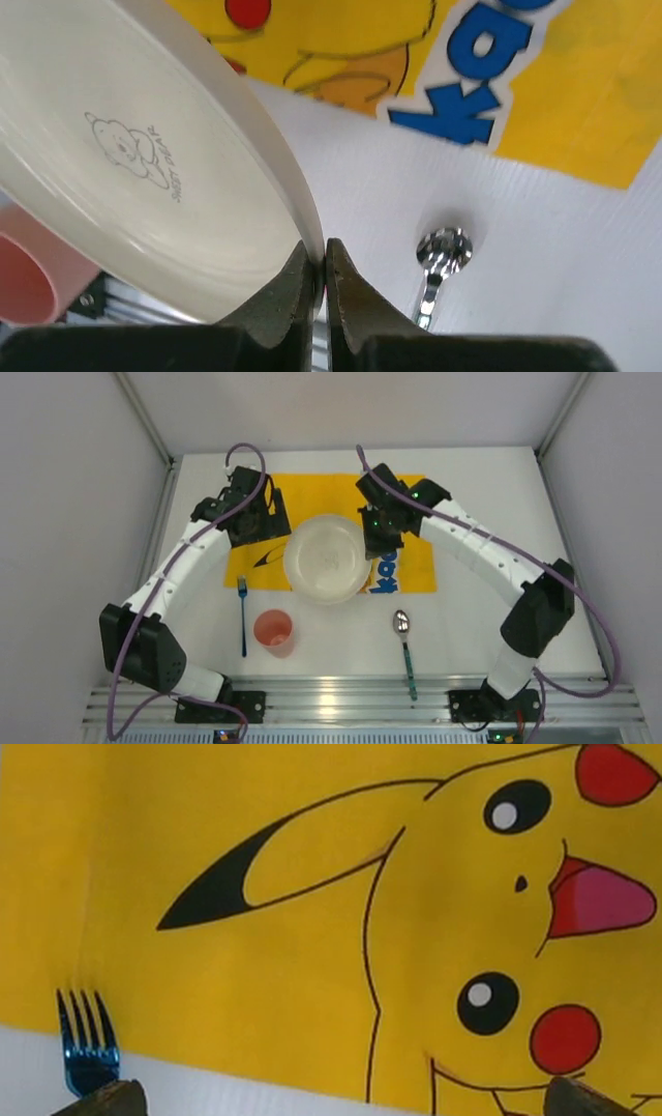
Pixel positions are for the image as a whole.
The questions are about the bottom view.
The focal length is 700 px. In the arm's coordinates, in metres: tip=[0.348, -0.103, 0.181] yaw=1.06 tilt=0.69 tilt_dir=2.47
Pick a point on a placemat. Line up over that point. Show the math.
Placemat: pixel (294, 777)
Where the gripper would land: (299, 983)
Gap right in the picture ≈ -0.001 m
Gap up in the picture ≈ 0.087 m
Picture right, in the arm's axes = (cos(yaw), sin(yaw)) = (cos(1.06), sin(1.06)) = (0.489, 0.872)
Picture up, in the arm's axes = (-sin(yaw), cos(yaw)) = (-0.872, 0.489)
Move = gap right × picture right + gap up × picture up = -0.001 × (0.489, 0.872) + 0.087 × (-0.872, 0.489) = (-0.076, 0.042) m
Goal = tip + move = (0.348, -0.103) + (-0.076, 0.042) = (0.272, -0.061) m
Length of the move = √((-0.076)² + 0.042²) = 0.087 m
Lined up to begin with (within 0.02 m)? 0.087 ≥ 0.02, so no
